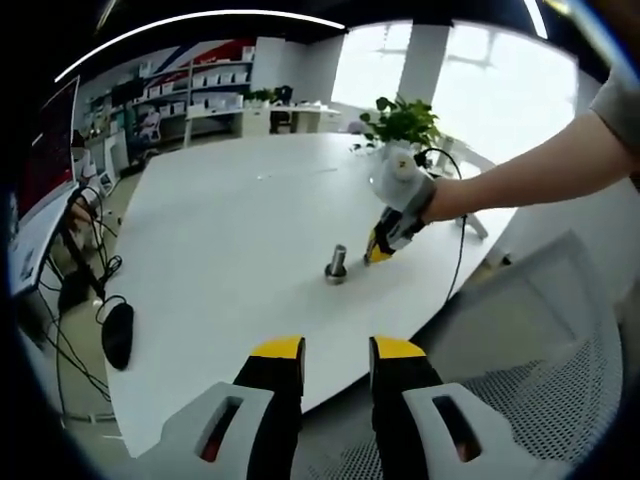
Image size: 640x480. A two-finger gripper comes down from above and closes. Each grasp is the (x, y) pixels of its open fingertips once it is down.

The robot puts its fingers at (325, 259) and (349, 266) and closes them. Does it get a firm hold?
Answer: Yes

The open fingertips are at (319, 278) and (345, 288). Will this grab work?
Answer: No

